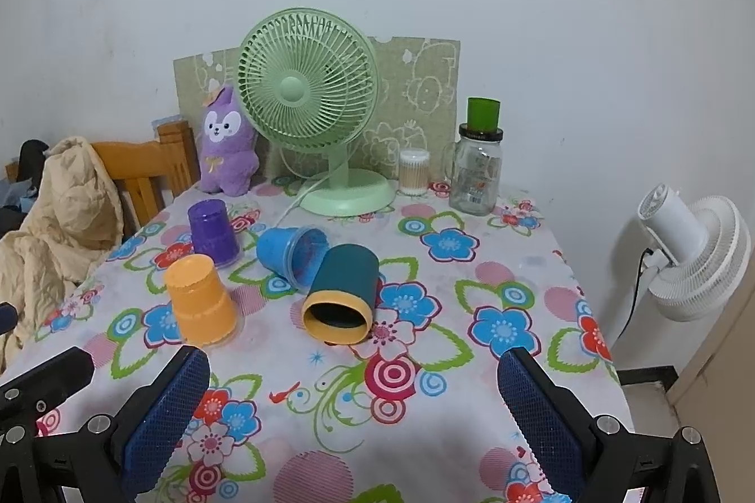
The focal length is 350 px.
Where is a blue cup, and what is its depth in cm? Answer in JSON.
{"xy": [310, 247], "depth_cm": 43.2}
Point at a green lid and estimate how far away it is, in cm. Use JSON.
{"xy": [482, 110], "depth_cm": 47.1}
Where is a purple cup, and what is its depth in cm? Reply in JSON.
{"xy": [213, 234], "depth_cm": 42.5}
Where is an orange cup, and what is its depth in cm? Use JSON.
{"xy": [207, 316], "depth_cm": 31.3}
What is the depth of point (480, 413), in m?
0.258
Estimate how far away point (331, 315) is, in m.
0.362
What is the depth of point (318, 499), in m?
0.203
